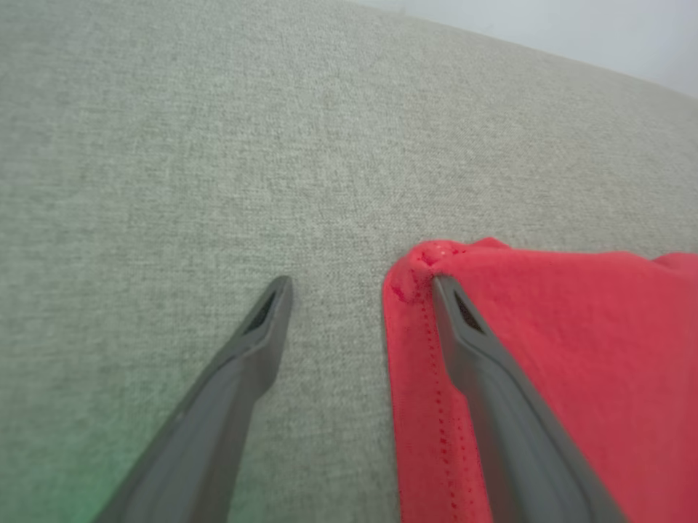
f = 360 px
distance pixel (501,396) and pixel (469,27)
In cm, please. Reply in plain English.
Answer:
A string stretched from pixel (501,396) to pixel (469,27) would measure 43.4 cm.
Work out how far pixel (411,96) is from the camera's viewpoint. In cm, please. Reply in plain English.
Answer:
Measured from the camera, pixel (411,96) is 15.4 cm away.
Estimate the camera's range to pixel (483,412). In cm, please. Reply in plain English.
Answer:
In camera coordinates, pixel (483,412) has a depth of 7.0 cm.
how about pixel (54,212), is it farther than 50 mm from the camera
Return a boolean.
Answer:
True
